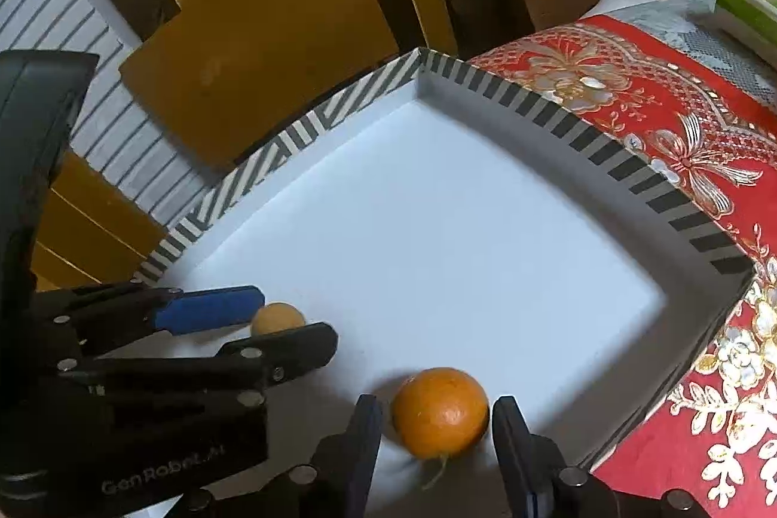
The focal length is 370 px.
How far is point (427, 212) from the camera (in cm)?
17.9
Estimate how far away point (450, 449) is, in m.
0.109
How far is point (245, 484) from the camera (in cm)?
14.6
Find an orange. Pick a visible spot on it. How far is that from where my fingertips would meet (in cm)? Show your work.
Where the fingertips would meet: at (436, 411), depth ≈ 12.9 cm
Orange: at (440, 413), depth ≈ 10.8 cm
Forward = object depth − fingertip depth = 10.8 − 12.9 = -2.1 cm
Right of the fingertips ≈ 0.1 cm
Down from the fingertips ≈ -0.6 cm
Distance = √(forward² + right² + down²) = √((-2.1)² + 0.1² + (-0.6)²) = 2.2 cm
